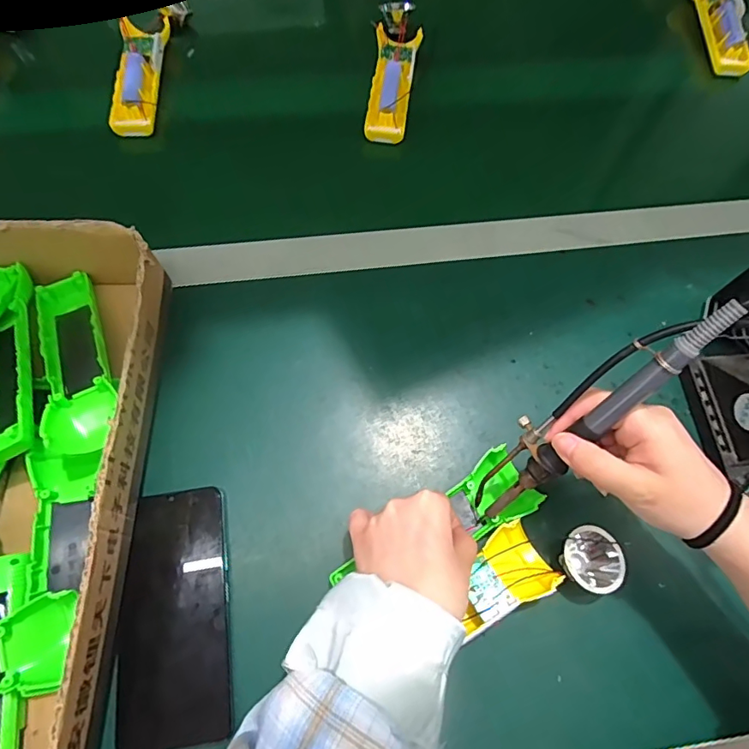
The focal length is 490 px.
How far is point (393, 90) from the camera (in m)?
0.531
